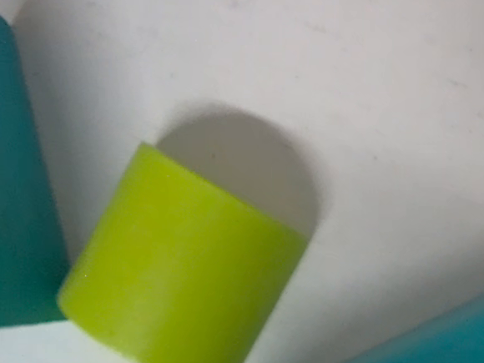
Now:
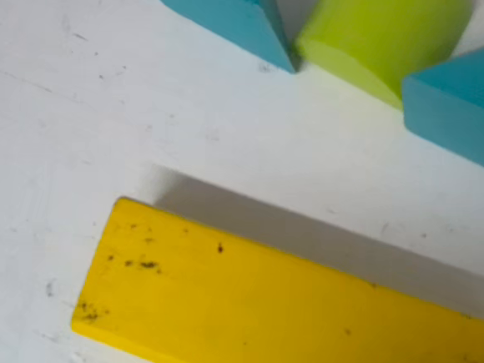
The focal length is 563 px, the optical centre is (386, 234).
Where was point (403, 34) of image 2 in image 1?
[191, 310]
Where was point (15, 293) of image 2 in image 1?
out of view
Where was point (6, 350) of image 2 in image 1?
out of view
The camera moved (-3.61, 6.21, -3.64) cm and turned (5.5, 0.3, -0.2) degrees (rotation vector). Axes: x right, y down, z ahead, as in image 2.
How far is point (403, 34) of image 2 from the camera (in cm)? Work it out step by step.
In image 1: (191, 310)
Lens distortion: small, but non-square pixels can throw off triangulation
Depth ≈ 12.6 cm
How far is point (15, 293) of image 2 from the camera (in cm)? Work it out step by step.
In image 1: out of view, so can't triangulate
Depth ≈ 13.8 cm
